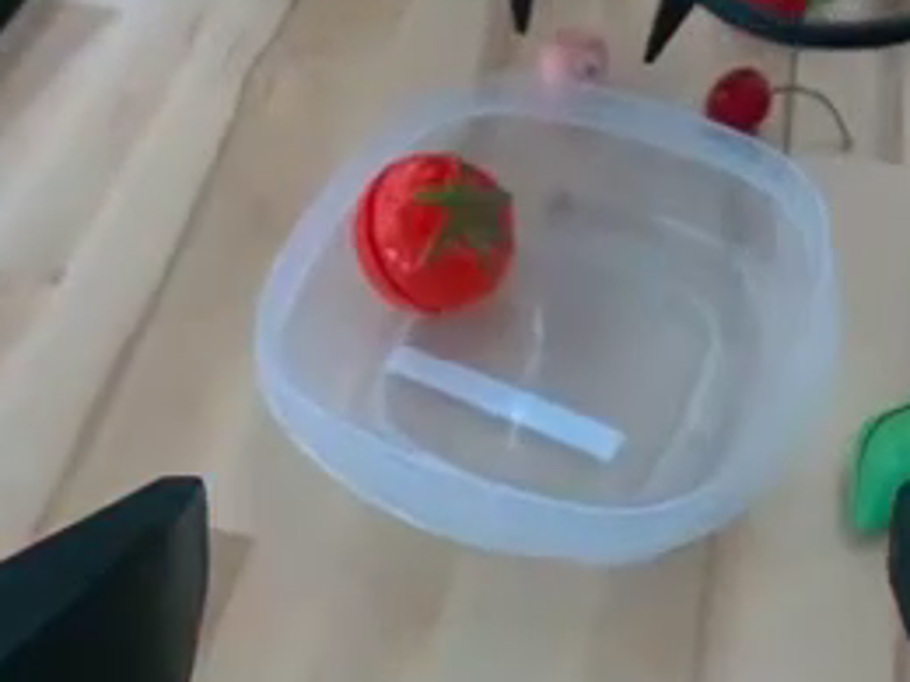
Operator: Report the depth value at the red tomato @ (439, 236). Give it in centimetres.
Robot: ~37.2 centimetres
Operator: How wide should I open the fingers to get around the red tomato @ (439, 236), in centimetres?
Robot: ~5.3 centimetres
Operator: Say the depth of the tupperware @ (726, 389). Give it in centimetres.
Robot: ~38.3 centimetres
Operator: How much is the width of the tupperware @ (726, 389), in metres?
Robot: ~0.184 metres
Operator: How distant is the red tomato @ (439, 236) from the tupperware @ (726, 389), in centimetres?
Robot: ~11.0 centimetres
